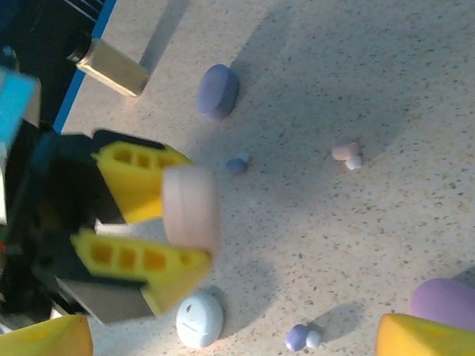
[request] To close the horizontal gap between the purple earbud at (x=303, y=336) and the gripper by moving only the gripper, should it be shifted left or right?
[reply] right
[request] With x increasing rightward, is the step dx from the lilac case at (x=466, y=308) to the image centre positive?
[reply] no
[request] In standard image coordinates, is the x value of the lilac case at (x=466, y=308) less than half the image width?
[reply] no
